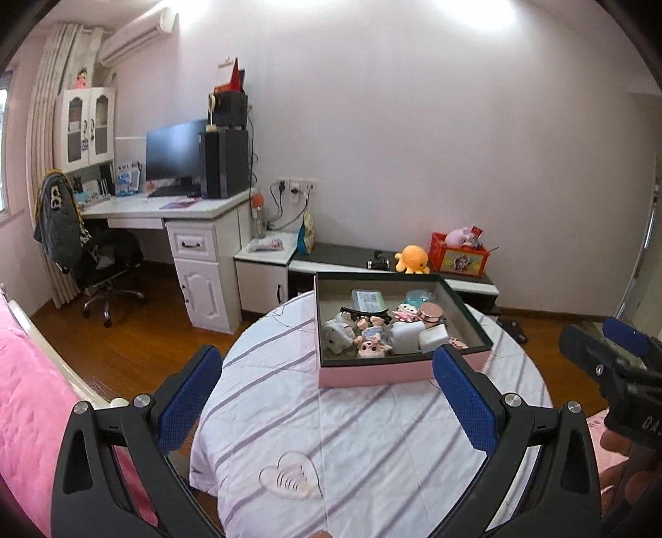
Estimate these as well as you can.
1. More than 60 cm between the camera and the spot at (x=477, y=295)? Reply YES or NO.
YES
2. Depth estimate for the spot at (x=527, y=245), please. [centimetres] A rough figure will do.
138 cm
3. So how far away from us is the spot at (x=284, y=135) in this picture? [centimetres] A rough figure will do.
133 cm
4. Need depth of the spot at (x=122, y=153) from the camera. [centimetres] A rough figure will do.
148 cm
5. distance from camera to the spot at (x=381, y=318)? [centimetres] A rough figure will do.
41 cm
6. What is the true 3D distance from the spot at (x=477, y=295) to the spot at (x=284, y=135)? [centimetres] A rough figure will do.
142 cm
